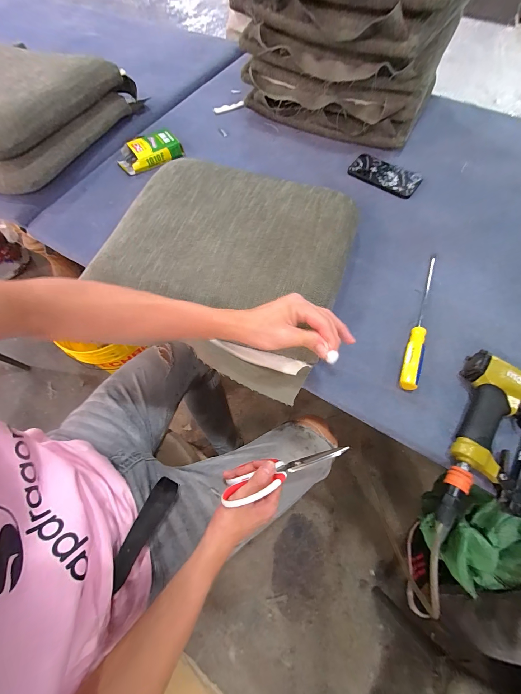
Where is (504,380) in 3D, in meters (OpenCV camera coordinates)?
(0.360, 0.049, 0.414)

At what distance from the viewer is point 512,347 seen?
0.482 metres

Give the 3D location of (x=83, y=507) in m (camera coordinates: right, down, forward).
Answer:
(-0.212, 0.193, 0.335)

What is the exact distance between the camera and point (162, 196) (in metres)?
0.552

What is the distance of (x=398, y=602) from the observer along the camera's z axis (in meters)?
0.923

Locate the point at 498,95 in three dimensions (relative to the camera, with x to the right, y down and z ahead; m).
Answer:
(0.904, -0.957, 1.064)

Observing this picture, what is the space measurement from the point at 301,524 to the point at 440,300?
3.080 ft

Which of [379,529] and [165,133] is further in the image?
[379,529]

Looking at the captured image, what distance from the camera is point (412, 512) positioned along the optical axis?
1050 millimetres

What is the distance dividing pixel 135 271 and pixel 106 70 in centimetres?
55.1

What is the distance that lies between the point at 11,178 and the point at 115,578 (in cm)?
77.7

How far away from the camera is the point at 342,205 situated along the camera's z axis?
0.540m

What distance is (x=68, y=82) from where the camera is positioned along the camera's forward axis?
60.4cm

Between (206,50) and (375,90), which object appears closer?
(375,90)

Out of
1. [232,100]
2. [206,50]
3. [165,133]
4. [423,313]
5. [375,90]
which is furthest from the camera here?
[206,50]

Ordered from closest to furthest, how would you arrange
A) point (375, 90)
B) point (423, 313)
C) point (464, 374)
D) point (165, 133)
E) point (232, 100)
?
point (464, 374) → point (423, 313) → point (375, 90) → point (165, 133) → point (232, 100)

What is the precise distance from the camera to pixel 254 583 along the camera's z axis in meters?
0.983

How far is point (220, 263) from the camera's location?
1.599ft

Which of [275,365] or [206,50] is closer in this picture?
[275,365]

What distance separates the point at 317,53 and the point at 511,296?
64.7 cm

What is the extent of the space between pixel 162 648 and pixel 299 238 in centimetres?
58.8

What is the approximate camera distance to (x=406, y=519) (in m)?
1.041

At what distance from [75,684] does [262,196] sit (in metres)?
0.753
